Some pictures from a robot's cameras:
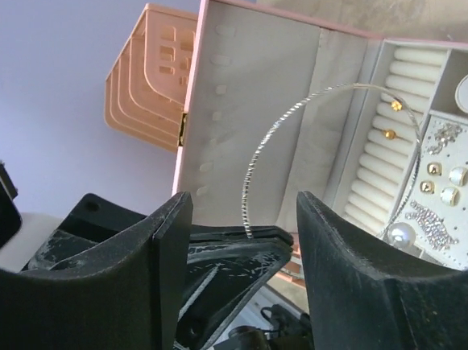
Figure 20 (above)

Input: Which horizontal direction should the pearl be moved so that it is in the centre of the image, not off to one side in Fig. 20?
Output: Left
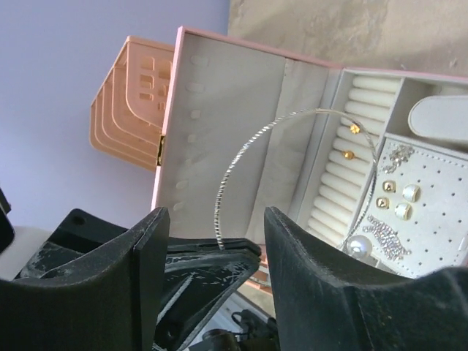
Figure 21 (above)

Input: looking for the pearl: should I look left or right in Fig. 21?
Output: Right
